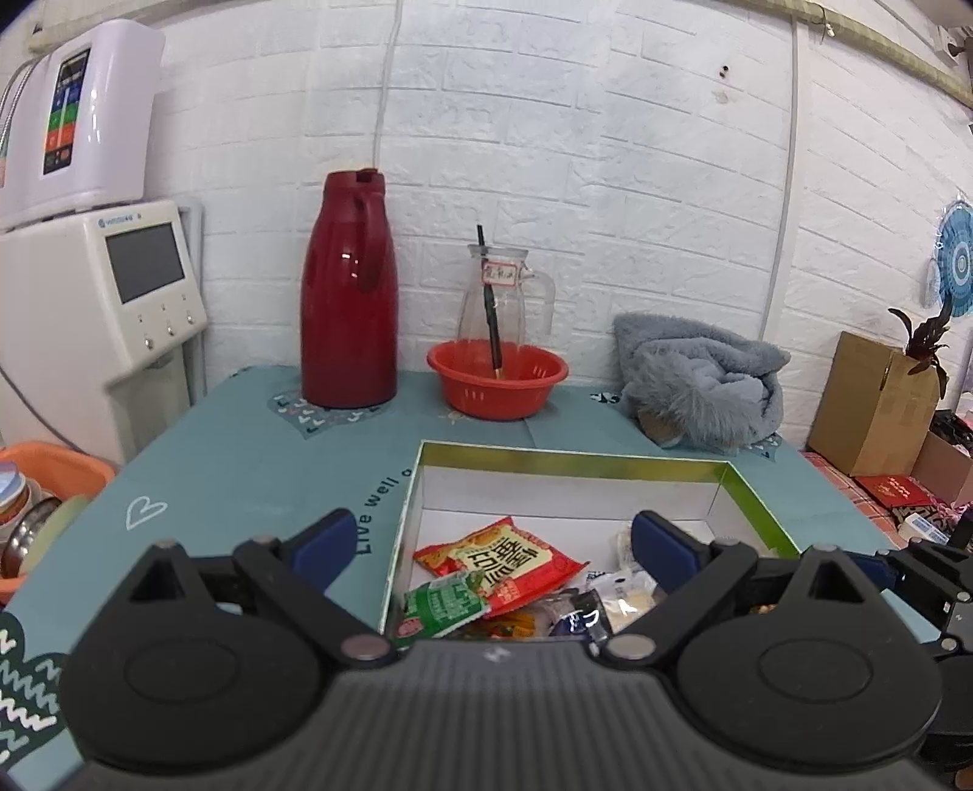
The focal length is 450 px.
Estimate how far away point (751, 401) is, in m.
0.539
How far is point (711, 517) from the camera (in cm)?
39.0
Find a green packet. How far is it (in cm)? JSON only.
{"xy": [447, 602], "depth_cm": 21.6}
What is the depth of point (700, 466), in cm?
37.5
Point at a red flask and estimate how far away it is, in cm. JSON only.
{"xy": [349, 286], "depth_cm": 50.7}
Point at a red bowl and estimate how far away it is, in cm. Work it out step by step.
Position in the image: (478, 388)
Endpoints: (440, 379), (553, 385)
Size in pixels = sqrt((553 - 440)^2 + (385 - 379)^2) = 113 px
Physical size: about 13.9 cm
Depth = focal length * physical size / size in pixels = 450 * 13.9 / 113 = 55.4 cm
